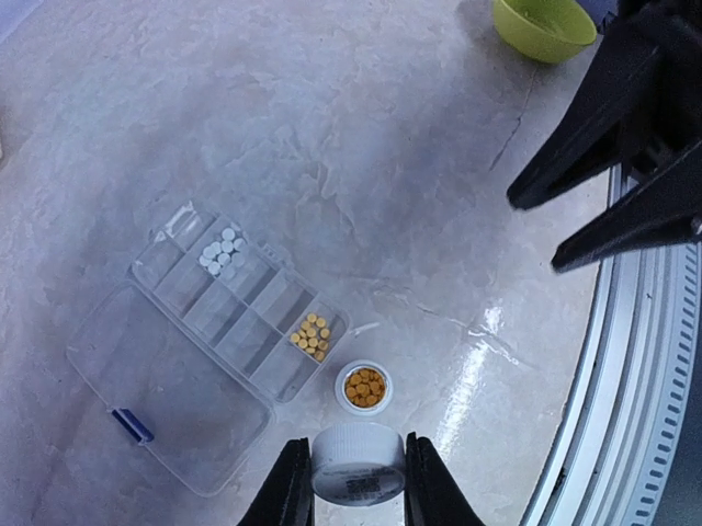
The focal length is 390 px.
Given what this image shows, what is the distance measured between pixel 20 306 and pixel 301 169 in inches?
9.17

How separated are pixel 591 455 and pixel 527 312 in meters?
0.116

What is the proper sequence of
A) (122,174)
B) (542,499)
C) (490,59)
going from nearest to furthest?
(542,499)
(122,174)
(490,59)

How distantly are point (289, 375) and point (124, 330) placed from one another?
0.109m

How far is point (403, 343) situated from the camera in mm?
227

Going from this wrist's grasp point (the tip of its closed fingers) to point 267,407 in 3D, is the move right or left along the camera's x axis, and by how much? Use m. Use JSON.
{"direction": "left", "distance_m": 0.050}

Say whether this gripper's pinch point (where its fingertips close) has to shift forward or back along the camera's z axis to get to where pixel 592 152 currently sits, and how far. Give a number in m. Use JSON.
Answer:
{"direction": "forward", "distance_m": 0.025}

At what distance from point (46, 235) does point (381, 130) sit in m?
0.265

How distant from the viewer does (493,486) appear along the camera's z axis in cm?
20.3

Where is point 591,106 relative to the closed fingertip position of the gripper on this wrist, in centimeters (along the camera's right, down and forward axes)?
(7.6, -10.1, 0.7)

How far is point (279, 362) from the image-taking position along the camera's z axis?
8.57 inches

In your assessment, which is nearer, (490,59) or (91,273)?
(91,273)

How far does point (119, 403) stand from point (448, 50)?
381mm

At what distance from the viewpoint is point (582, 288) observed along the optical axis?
0.818ft

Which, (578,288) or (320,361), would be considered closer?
(320,361)

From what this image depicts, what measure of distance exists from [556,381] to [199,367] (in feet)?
0.750

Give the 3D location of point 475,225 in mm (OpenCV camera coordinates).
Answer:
(84, -26, 256)

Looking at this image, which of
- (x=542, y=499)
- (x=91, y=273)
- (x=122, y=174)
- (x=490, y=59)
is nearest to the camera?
(x=542, y=499)

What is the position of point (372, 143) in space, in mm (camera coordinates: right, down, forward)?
(14, -87, 269)

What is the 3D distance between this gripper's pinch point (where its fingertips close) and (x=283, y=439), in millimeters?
127

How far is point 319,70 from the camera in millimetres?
288

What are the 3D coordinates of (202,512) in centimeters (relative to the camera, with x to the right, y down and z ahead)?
(-8.9, 14.7, 18.5)

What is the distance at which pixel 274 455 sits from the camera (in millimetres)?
201

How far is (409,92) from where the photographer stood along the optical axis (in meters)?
0.288

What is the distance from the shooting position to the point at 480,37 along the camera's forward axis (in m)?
0.323

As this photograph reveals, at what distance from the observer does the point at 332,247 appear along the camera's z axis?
0.795 feet

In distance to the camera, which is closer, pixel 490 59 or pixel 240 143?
pixel 240 143
